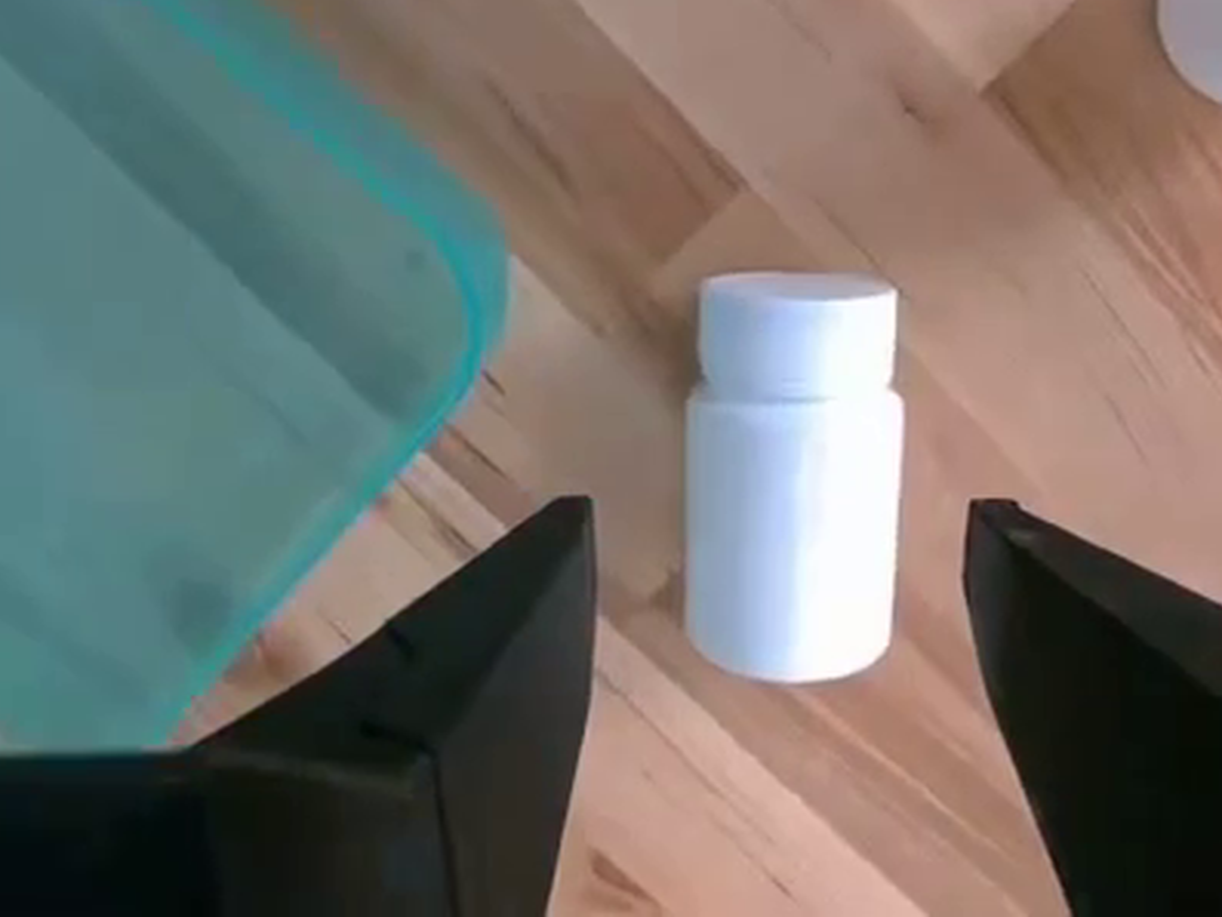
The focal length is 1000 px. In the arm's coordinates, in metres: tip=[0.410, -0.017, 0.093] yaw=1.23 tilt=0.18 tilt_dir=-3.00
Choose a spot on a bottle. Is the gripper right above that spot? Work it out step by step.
Bottle: at (795, 407)
Where the gripper would land: (796, 397)
Error right in the picture ≈ 0.000 m
Error up in the picture ≈ -0.002 m
Picture right, in the arm's axes = (cos(yaw), sin(yaw)) = (cos(1.23), sin(1.23)) = (0.334, 0.942)
Picture up, in the arm's axes = (-sin(yaw), cos(yaw)) = (-0.942, 0.334)
Move = error right × picture right + error up × picture up = 0.000 × (0.334, 0.942) + (-0.002) × (-0.942, 0.334) = (0.002, -0.001) m
New position = tip + move = (0.410, -0.017) + (0.002, -0.001) = (0.412, -0.018) m
Distance to move = √(0.002² + (-0.001)²) = 0.002 m
Lined up (within 0.02 m)? 0.002 < 0.02, so yes
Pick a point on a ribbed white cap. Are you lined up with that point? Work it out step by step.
Ribbed white cap: at (795, 330)
Where the gripper would land: (796, 397)
Error right in the picture ≈ -0.001 m
Error up in the picture ≈ 0.011 m
Picture right, in the arm's axes = (cos(yaw), sin(yaw)) = (cos(1.23), sin(1.23)) = (0.334, 0.942)
Picture up, in the arm's axes = (-sin(yaw), cos(yaw)) = (-0.942, 0.334)
Move = error right × picture right + error up × picture up = -0.001 × (0.334, 0.942) + 0.011 × (-0.942, 0.334) = (-0.011, 0.003) m
New position = tip + move = (0.410, -0.017) + (-0.011, 0.003) = (0.399, -0.014) m
Distance to move = √((-0.011)² + 0.003²) = 0.011 m
Lined up (within 0.02 m)? 0.011 < 0.02, so yes
